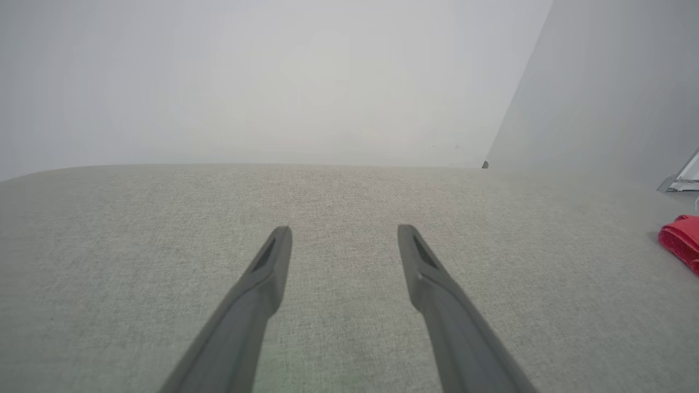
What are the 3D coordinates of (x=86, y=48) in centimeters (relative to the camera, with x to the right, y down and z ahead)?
(-43.8, -23.2, 42.8)

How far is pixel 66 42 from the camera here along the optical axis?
1.370ft

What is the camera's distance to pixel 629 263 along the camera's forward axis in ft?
0.814

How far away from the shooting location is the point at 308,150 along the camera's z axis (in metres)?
0.602

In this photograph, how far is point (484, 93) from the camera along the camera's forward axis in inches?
23.90

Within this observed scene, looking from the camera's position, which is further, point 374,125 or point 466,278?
point 374,125

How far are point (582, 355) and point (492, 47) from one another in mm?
579

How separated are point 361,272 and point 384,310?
33mm

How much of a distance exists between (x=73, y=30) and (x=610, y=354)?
76.1 cm

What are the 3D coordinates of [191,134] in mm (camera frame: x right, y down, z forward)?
(-313, -105, 536)

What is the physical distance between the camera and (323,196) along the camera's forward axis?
288mm

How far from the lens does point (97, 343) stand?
145mm

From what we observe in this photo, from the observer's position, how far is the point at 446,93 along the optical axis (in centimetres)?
59.0

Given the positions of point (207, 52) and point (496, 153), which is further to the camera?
point (496, 153)

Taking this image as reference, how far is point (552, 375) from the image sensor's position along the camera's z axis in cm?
15.4

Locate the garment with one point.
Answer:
(683,242)

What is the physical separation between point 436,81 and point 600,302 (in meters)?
0.487
